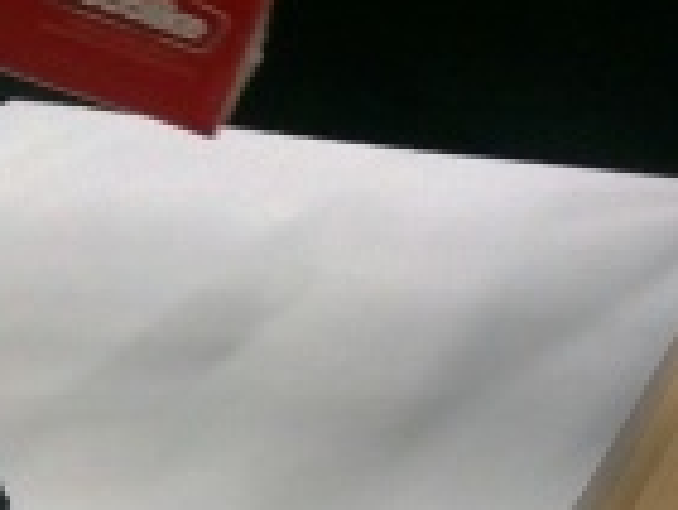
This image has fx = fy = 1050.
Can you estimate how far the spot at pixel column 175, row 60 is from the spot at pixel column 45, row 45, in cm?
3.5 centimetres.
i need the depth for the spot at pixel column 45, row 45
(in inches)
10.9 inches.
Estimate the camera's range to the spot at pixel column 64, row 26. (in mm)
277 millimetres.
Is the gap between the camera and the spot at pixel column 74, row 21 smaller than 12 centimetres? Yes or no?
No.
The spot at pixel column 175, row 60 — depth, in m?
0.285 metres.
